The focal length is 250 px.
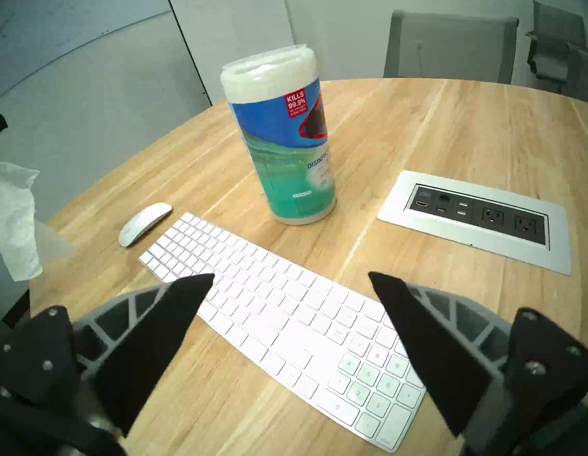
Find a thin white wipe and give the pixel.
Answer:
[9,218]

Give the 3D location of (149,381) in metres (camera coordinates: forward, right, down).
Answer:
(0.070, -0.044, 0.047)

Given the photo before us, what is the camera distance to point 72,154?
1429 millimetres

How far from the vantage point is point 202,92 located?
6.521ft

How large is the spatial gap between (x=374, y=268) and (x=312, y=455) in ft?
0.636

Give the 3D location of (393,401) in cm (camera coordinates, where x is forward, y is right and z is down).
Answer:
(19.7, 8.3, 14.6)

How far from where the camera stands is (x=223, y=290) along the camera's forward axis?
0.311 metres

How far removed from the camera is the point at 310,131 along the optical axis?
270 millimetres

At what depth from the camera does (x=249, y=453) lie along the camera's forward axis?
194 millimetres

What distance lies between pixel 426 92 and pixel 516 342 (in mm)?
721

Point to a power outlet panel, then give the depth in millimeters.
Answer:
[475, 219], 304 millimeters

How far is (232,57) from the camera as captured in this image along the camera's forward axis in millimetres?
1864

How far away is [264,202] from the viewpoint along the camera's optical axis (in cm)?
42.3

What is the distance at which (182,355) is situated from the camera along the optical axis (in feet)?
0.883

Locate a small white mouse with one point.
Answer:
[144, 223]

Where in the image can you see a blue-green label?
(282, 154)

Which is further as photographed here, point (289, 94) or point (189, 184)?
point (189, 184)

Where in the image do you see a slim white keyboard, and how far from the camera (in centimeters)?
[285, 304], 27.9 centimeters

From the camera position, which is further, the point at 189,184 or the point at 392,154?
the point at 189,184

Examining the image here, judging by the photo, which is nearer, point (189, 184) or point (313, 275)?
point (313, 275)

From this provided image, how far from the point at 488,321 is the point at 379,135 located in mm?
494
